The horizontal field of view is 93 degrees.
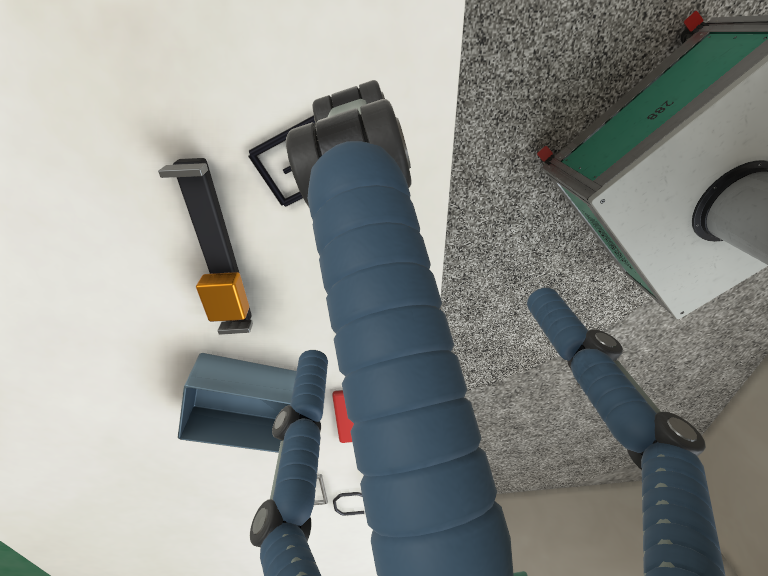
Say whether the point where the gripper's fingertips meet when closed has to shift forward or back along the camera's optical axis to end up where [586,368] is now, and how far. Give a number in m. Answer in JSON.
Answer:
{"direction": "back", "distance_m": 0.032}

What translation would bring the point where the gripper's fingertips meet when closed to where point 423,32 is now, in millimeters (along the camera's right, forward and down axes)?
(18, 93, -181)

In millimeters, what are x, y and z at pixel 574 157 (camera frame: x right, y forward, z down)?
(503, 969, -344)

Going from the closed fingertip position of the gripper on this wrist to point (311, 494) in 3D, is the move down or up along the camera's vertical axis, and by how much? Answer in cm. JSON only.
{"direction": "down", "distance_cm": 8.5}

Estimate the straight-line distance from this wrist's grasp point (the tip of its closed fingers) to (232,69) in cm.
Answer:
22.1

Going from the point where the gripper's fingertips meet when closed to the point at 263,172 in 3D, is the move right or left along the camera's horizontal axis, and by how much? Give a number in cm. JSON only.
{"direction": "left", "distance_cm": 11.3}

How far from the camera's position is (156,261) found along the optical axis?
356 mm

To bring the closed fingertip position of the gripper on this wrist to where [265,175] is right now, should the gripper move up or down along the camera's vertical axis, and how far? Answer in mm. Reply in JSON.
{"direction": "up", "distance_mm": 89}

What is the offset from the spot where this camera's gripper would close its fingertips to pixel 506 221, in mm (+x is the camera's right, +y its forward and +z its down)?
(390, 1026, -211)

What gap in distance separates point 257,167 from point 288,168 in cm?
2.5

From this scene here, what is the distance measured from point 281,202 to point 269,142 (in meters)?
0.051

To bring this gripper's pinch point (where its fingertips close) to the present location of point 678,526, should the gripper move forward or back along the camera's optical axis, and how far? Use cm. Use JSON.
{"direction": "back", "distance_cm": 8.3}

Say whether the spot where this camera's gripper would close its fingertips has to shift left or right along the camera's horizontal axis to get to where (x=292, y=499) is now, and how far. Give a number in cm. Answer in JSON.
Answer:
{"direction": "left", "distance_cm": 4.5}

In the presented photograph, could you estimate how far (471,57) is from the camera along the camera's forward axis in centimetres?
93.0

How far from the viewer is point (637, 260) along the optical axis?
0.937m

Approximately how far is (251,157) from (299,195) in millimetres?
48

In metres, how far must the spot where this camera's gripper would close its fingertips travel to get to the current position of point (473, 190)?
1.035

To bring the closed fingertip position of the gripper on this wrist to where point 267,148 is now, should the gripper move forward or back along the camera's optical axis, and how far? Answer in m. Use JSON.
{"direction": "forward", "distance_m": 0.124}

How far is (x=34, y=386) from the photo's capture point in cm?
43.7

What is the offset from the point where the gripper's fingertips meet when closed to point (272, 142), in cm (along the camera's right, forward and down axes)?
(-10.1, 12.1, -11.1)
